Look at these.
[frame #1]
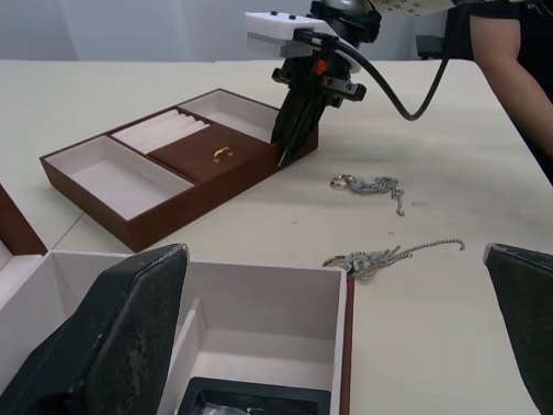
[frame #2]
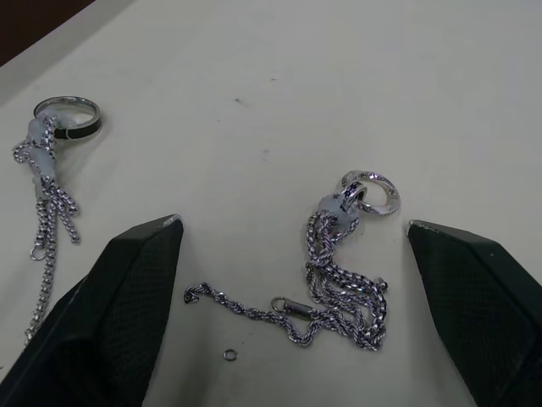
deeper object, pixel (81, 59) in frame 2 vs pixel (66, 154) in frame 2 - Pixel (81, 59) in frame 2.
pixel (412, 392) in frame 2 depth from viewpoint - 7.7 centimeters.
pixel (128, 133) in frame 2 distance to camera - 12.5 centimeters.
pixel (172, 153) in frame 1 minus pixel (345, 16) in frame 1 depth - 8.8 centimeters.
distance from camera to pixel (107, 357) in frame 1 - 6.2 centimeters.
